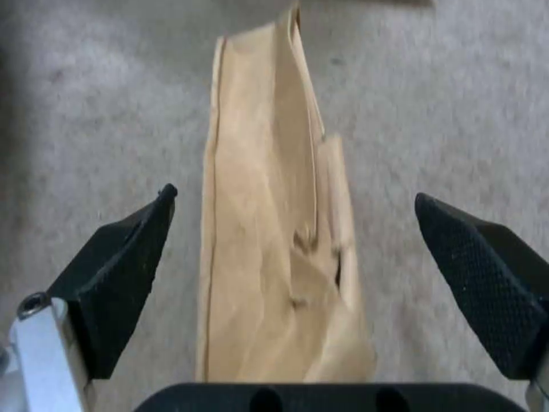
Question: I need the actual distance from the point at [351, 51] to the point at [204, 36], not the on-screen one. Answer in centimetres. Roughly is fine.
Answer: 13 centimetres

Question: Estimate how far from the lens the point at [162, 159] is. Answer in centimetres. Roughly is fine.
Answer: 19 centimetres

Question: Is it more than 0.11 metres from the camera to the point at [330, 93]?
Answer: yes

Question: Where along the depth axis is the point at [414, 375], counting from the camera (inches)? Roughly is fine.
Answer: 6 inches

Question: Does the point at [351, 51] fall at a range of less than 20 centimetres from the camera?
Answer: no

